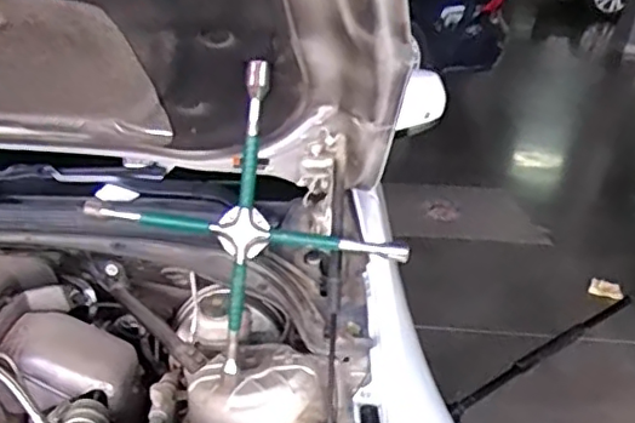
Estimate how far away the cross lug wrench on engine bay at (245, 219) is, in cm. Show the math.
Opposite edges: (246, 73), (408, 259)
True span ≈ 34.6 cm
Apparent span = √((408 − 246)² + (259 − 73)²) = 247 px
Focal length ≈ 690 px
Distance = focal length × true span / apparent span = 690 × 34.6 / 247 = 96.7 cm
